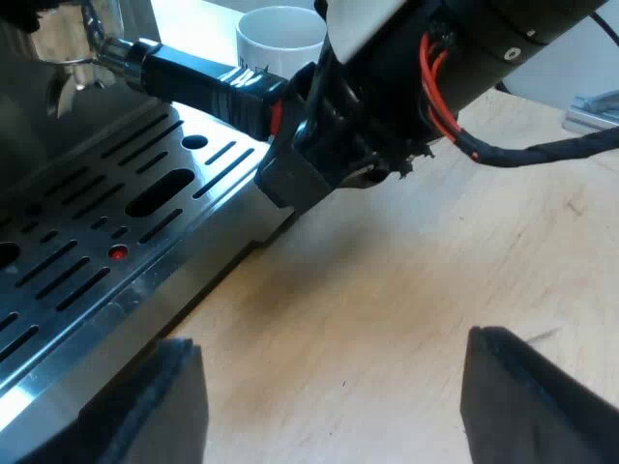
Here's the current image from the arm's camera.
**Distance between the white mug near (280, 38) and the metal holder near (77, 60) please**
approx. 25.1 centimeters

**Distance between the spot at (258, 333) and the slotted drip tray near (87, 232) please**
approx. 11.9 centimeters

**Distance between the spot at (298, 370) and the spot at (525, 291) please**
approx. 17.2 centimeters

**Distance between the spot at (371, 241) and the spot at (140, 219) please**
approx. 16.9 centimeters

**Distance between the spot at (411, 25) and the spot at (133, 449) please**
approx. 17.7 centimeters

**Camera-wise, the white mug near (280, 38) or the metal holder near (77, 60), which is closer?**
the metal holder

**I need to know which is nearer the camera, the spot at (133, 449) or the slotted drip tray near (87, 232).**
the spot at (133, 449)

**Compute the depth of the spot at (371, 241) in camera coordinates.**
approx. 43.9 centimeters

